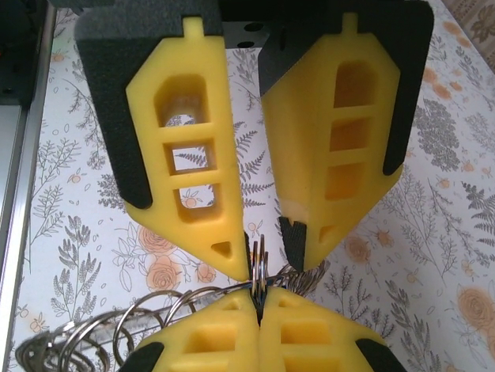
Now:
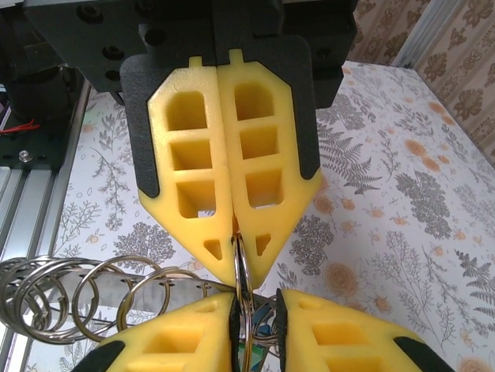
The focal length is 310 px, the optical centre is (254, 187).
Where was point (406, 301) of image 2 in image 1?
[409, 234]
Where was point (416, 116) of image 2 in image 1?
hidden
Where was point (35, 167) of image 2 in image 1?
[1, 102]
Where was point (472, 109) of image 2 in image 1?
[492, 28]
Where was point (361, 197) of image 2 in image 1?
hidden
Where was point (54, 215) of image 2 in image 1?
[30, 155]
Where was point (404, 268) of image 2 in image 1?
[408, 202]
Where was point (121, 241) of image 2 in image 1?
[105, 180]
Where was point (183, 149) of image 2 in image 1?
moved
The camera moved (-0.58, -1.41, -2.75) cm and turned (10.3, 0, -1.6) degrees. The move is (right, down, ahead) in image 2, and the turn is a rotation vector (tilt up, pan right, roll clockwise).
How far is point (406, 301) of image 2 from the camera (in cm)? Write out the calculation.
In image 1: (409, 234)
Lens distortion: small
Without the rotation = (409, 234) rotated by (-10.3, 0, 1.6) degrees = (414, 298)
Parallax in x = 414 - 406 = 8 px, too small to triangulate
Depth ~ 36.4 cm
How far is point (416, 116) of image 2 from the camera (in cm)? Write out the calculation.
In image 1: hidden, so can't triangulate
Depth ~ 62.6 cm
